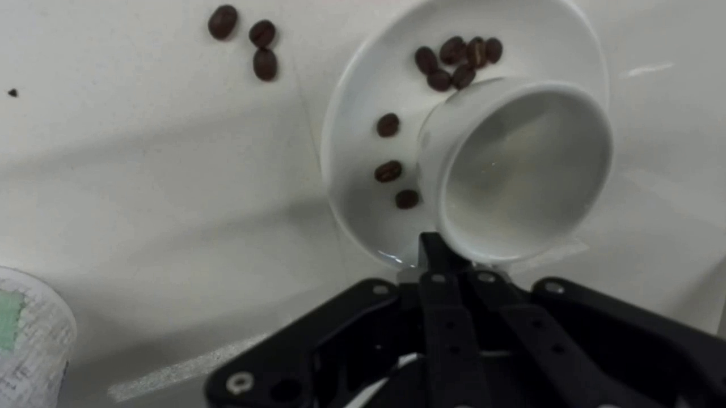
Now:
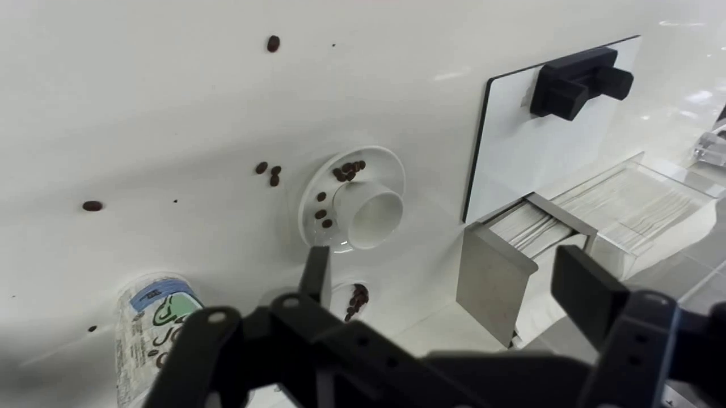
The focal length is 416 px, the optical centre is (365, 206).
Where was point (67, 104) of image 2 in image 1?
out of view
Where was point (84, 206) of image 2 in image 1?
out of view
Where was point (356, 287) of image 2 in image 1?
hidden
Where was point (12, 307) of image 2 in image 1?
out of view
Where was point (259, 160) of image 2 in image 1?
[215, 4]
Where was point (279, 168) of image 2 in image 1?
[270, 28]
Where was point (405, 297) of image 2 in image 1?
hidden
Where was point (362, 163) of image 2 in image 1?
[493, 45]
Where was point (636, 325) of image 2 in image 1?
on the gripper
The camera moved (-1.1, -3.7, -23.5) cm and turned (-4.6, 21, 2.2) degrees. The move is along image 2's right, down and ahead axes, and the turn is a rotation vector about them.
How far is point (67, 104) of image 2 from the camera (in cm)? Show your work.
Match in image 1: out of view, so can't triangulate
Estimated depth ≈ 24.6 cm
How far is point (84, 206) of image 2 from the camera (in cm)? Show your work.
Match in image 1: out of view, so can't triangulate
Estimated depth ≈ 28.0 cm
